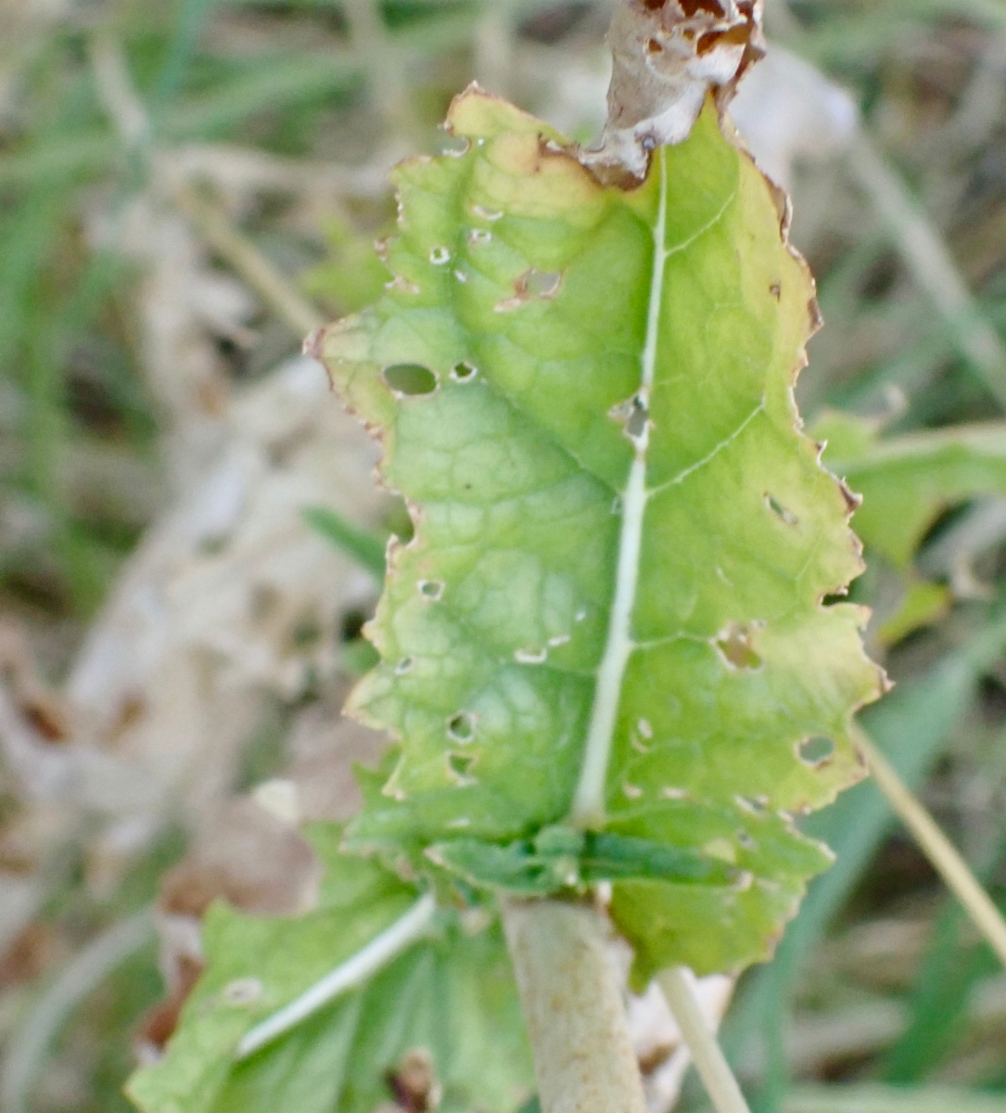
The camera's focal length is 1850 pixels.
How far away does the point at x=566, y=750 sit from the point where this was shot? 0.140 m
depth from camera for the smaller lower leaf seen at x=576, y=863 0.138 m
Quick one: depth of the white leaf rib seen at x=626, y=560? 0.134 m
How far is the point at x=732, y=264 from where the picture was taken? 0.120 m
Let me know whether the green leaf seen at x=605, y=525 is farther from the camera than 0.2 m. nope
